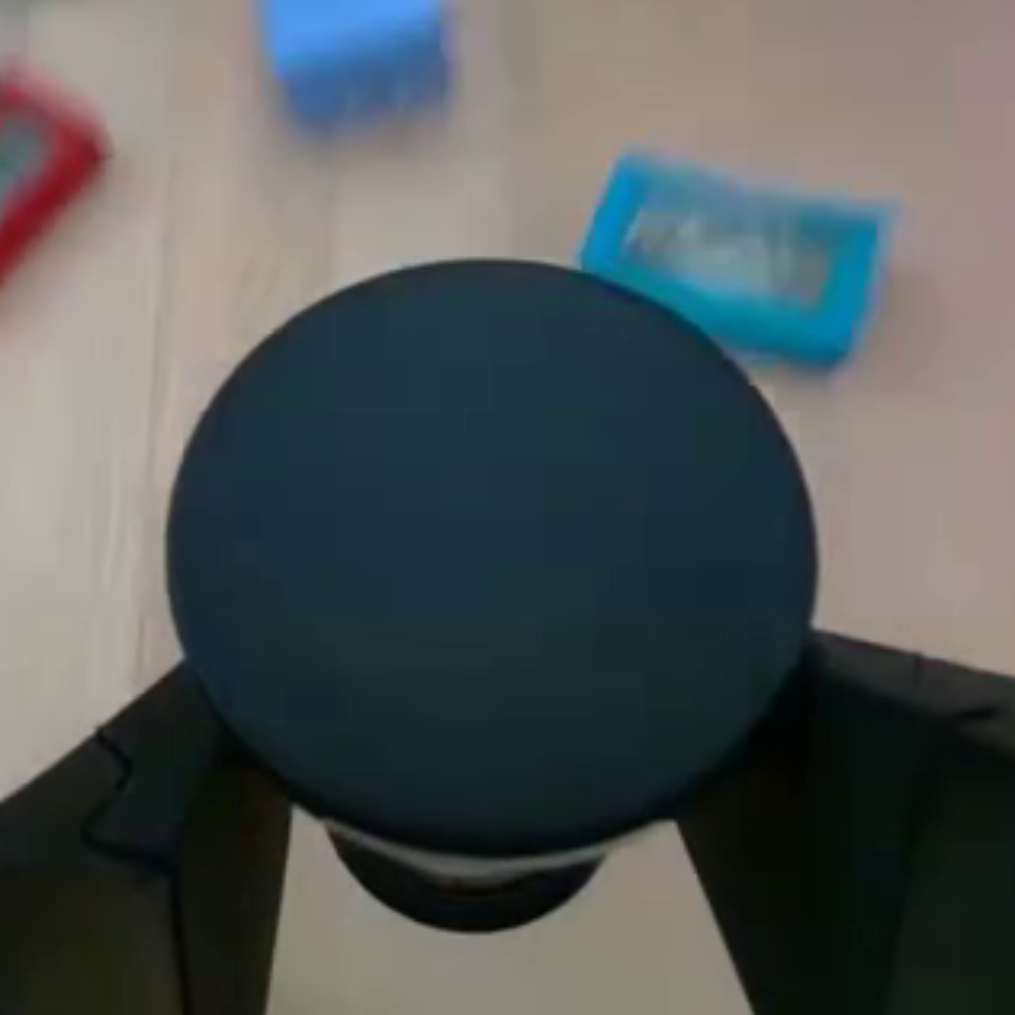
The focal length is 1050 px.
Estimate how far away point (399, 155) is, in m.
0.277
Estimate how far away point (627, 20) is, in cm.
28.0
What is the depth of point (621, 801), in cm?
6.8
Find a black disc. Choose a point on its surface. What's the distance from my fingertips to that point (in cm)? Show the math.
Where the fingertips would meet: at (484, 652), depth ~ 10.9 cm
Black disc: at (493, 538), depth ~ 7.5 cm
Forward = object depth - fingertip depth = 7.5 - 10.9 = -3.4 cm
Right of the fingertips ~ -0.3 cm
Down from the fingertips ~ -1.4 cm
Straight-line distance = sqrt(forward**2 + right**2 + down**2) = sqrt((-3.4)**2 + (-0.3)**2 + (-1.4)**2) = 3.7 cm
